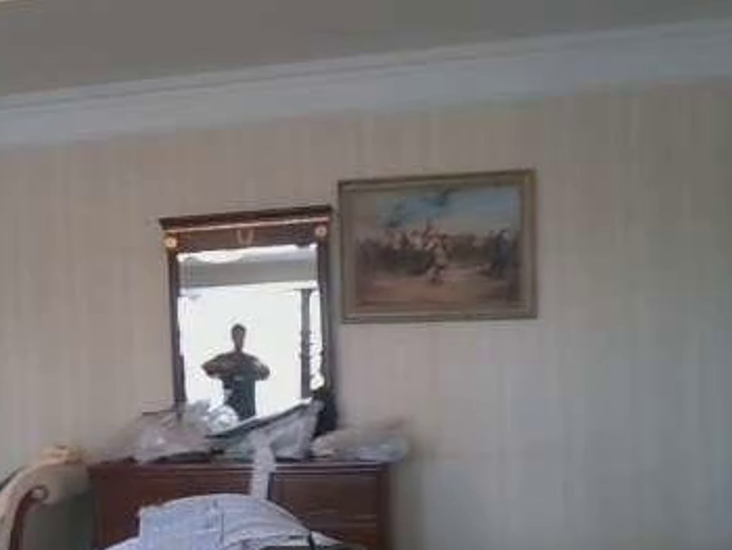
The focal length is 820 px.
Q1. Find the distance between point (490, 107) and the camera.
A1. Close to 3588 millimetres.

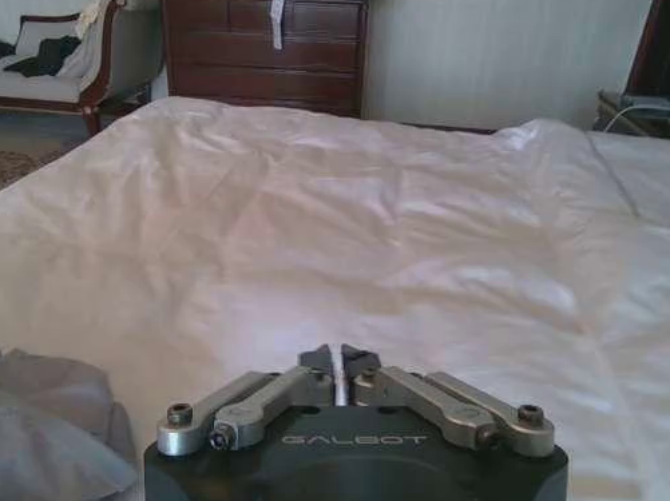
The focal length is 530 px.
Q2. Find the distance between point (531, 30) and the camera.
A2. Close to 3158 millimetres.

